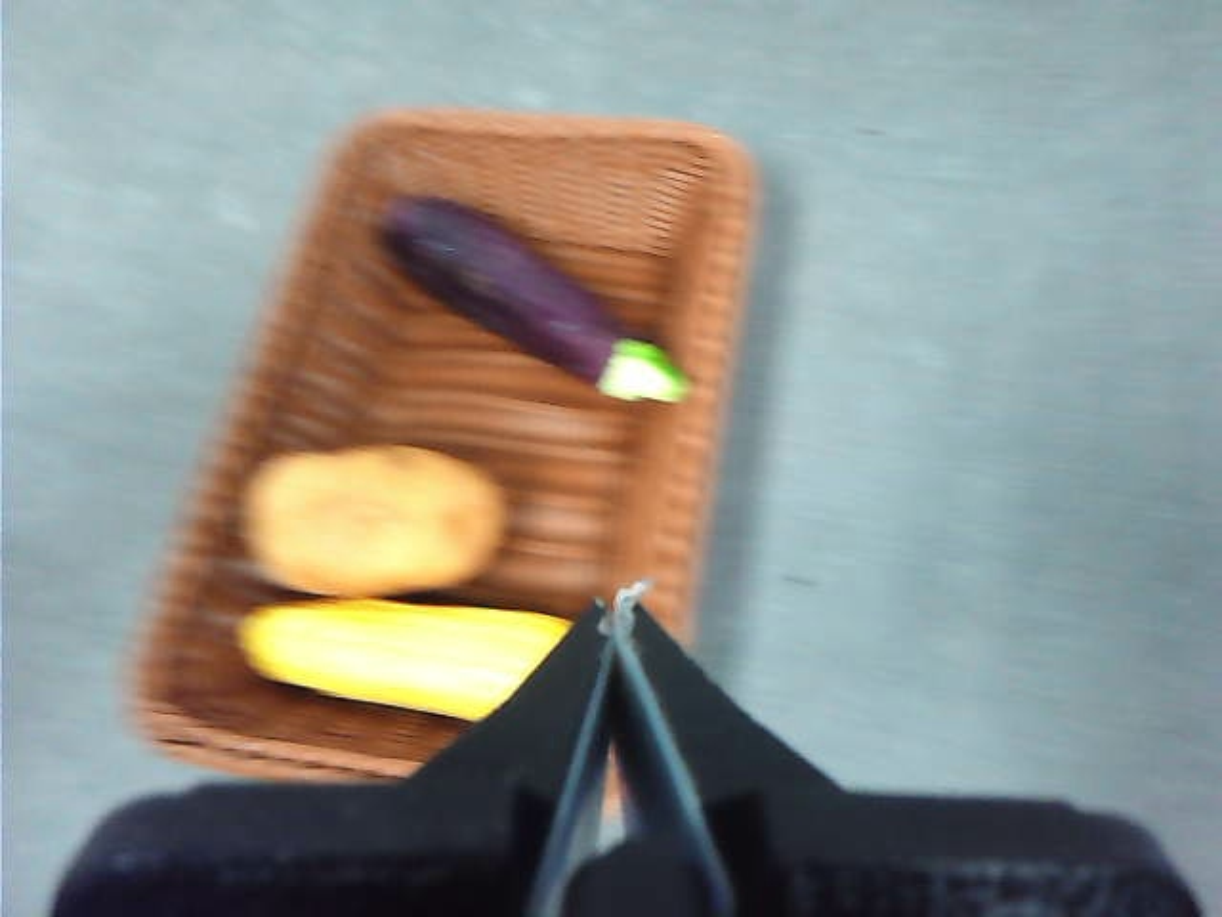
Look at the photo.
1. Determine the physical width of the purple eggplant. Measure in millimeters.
39
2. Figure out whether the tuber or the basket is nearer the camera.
tuber
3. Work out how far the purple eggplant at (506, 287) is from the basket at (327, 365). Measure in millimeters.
87
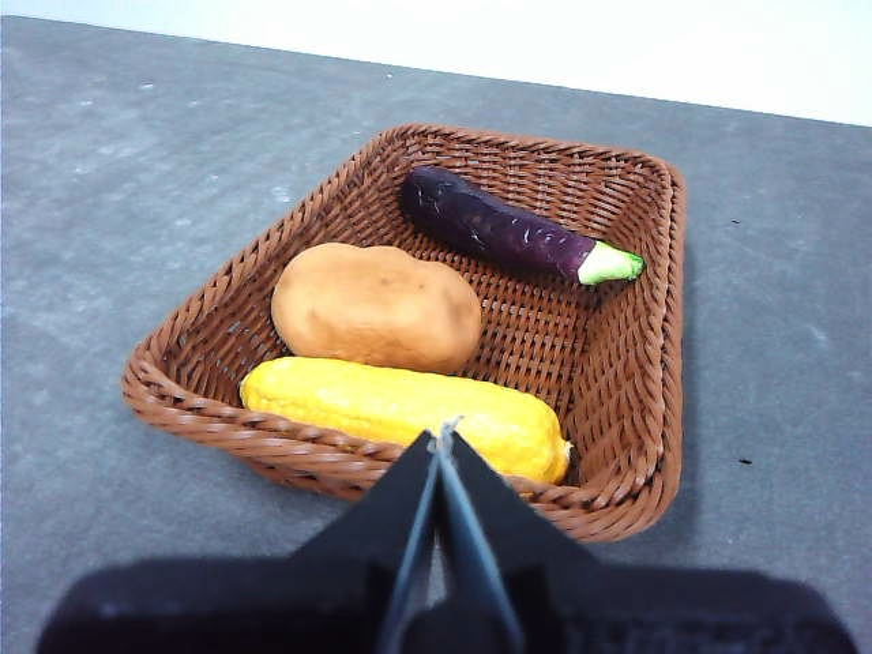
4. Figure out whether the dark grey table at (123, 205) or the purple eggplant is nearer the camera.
purple eggplant
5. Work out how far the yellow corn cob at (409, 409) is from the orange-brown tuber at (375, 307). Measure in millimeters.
47
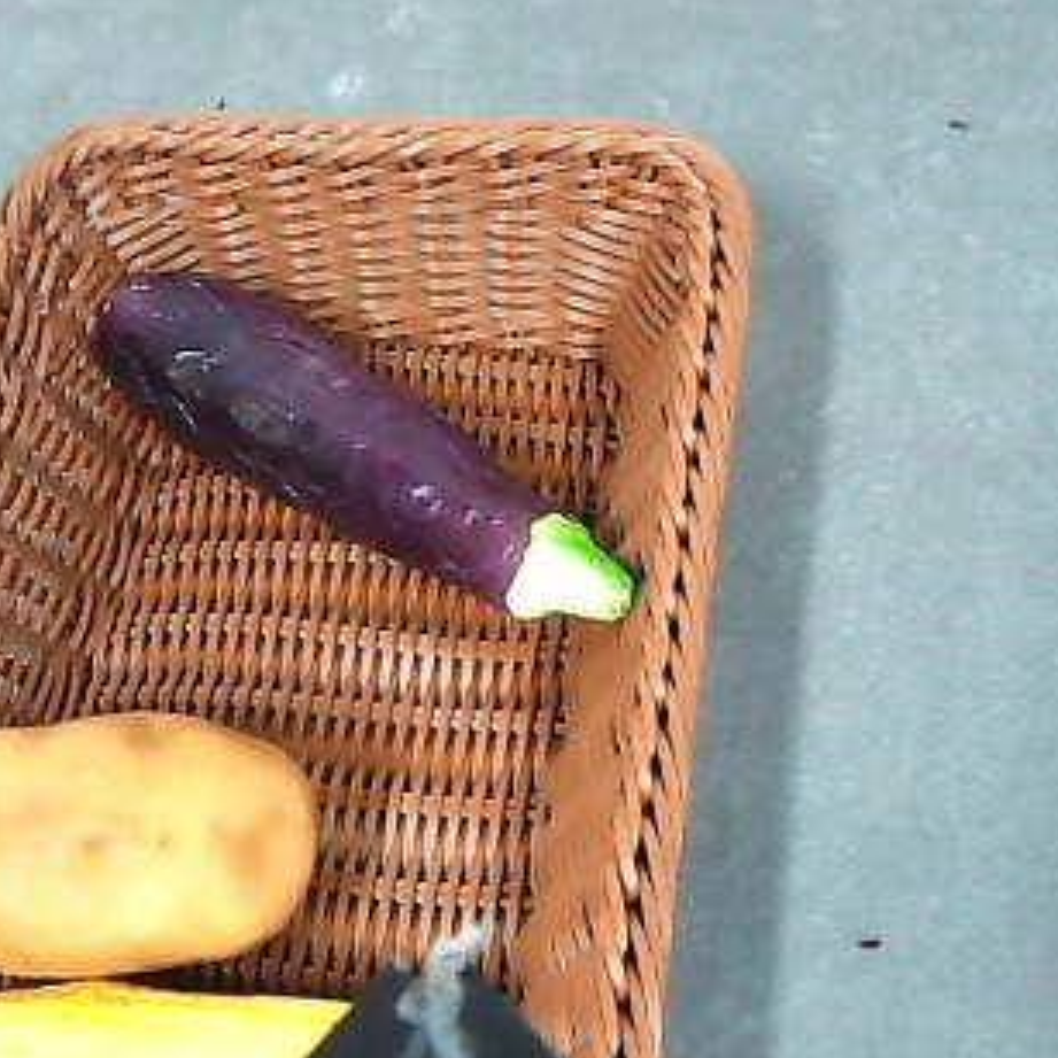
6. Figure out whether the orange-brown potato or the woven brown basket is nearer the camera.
orange-brown potato
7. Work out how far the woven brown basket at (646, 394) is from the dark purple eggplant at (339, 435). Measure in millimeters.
76
